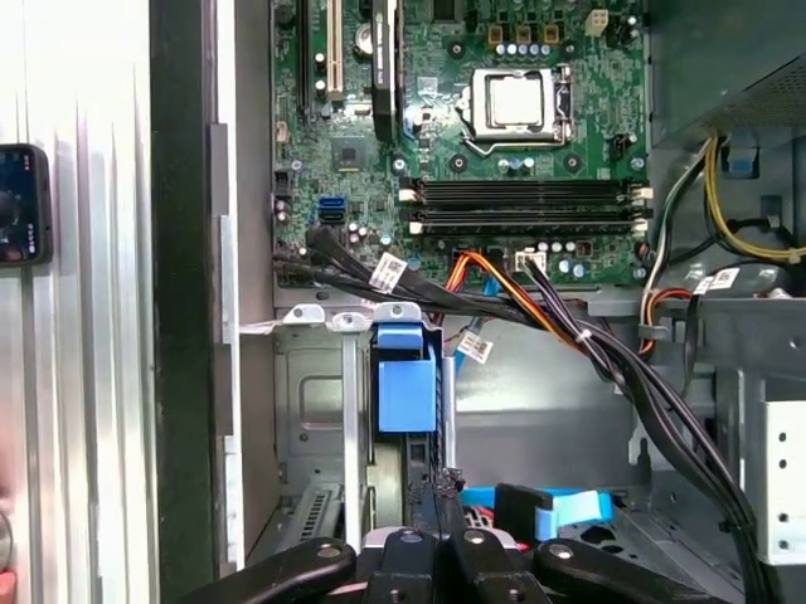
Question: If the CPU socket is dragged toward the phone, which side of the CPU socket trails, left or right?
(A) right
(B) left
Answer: A

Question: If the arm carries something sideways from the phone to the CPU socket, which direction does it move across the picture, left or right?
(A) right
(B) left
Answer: A

